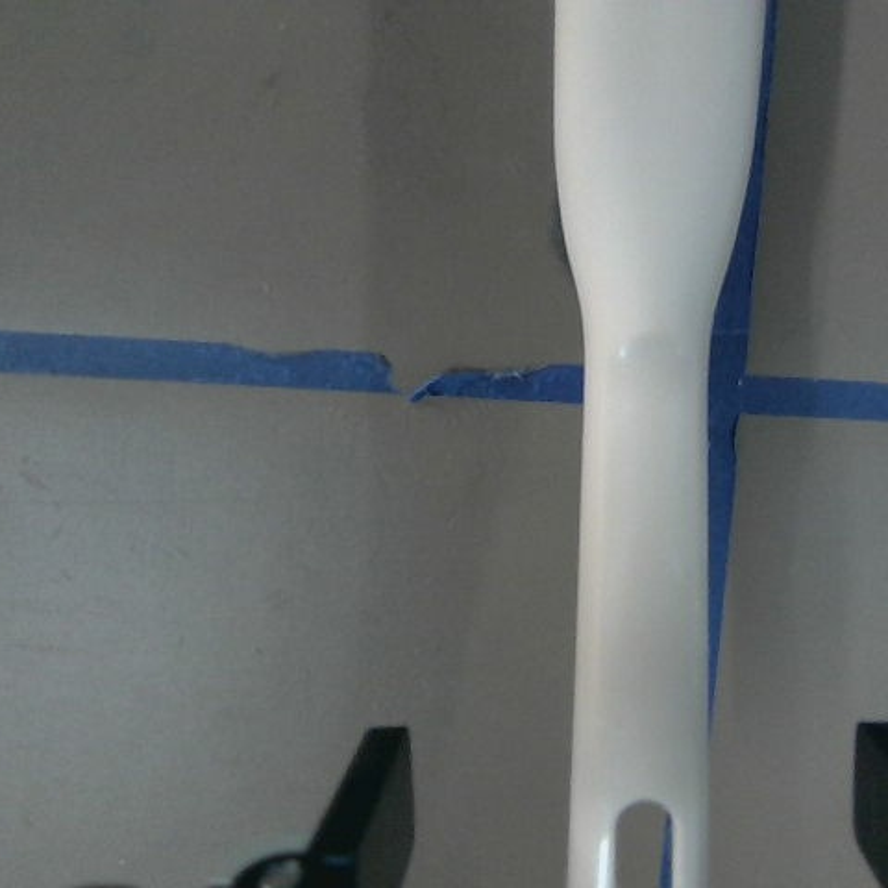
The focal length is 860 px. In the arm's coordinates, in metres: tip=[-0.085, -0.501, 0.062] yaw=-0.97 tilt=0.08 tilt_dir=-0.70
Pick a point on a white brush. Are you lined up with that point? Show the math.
White brush: pixel (655, 74)
Where the gripper would land: (630, 756)
Gap right in the image ≈ 0.007 m
Gap up in the image ≈ 0.124 m
Image right, in the arm's axes = (cos(yaw), sin(yaw)) = (cos(-0.97), sin(-0.97)) = (0.565, -0.825)
Image up, in the arm's axes = (-sin(yaw), cos(yaw)) = (0.825, 0.565)
Move = gap right · image right + gap up · image up = 0.007 · (0.565, -0.825) + 0.124 · (0.825, 0.565) = (0.106, 0.064) m
Target = tip + move = (-0.085, -0.501) + (0.106, 0.064) = (0.021, -0.437) m
Length of the move = √(0.106² + 0.064²) = 0.124 m
Lined up (within 0.02 m)? 0.124 ≥ 0.02, so no
